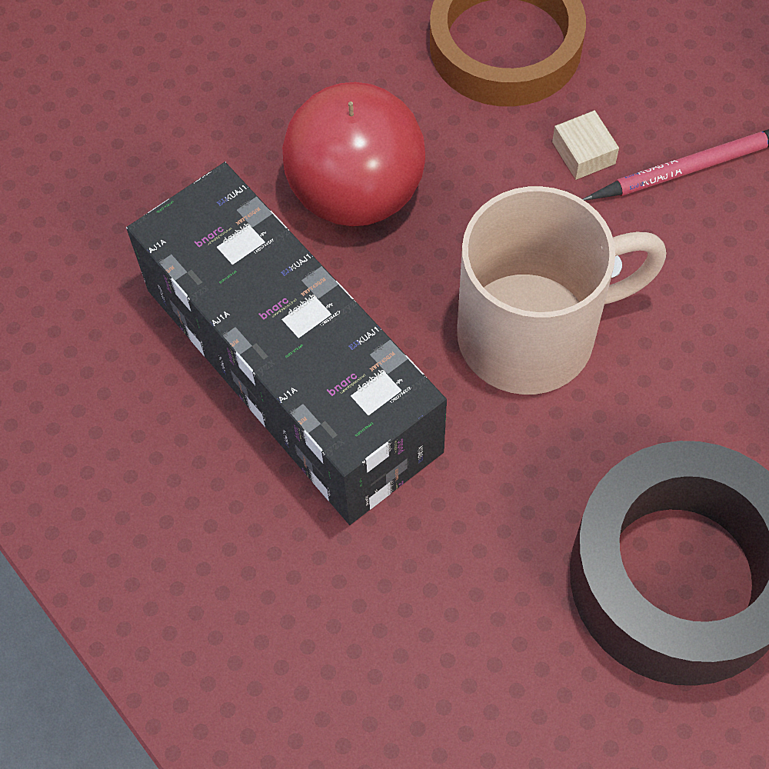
estimated depth of the box at column 290, row 341 ... 0.713 m
range to the block at column 585, row 144 ... 0.828 m
depth diff the point at column 268, row 131 - the point at column 732, row 516 ... 0.136 m
